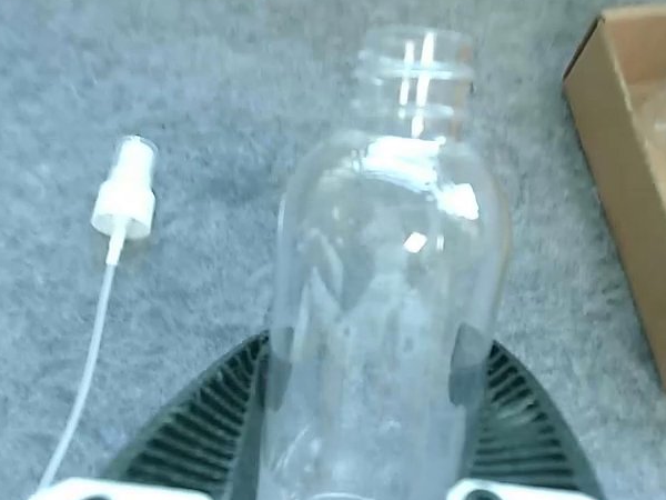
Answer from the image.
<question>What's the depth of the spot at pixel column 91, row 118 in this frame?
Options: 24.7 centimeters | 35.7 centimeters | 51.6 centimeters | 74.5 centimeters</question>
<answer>24.7 centimeters</answer>
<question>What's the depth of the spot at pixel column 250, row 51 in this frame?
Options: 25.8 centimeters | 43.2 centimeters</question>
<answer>25.8 centimeters</answer>
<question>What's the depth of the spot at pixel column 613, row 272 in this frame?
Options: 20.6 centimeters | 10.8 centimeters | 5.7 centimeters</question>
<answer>20.6 centimeters</answer>
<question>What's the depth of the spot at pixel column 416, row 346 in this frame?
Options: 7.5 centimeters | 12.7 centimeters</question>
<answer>12.7 centimeters</answer>
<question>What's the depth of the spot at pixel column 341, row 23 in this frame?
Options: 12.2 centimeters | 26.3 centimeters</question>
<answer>26.3 centimeters</answer>
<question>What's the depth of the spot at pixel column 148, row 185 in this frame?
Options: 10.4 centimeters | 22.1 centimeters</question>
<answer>22.1 centimeters</answer>
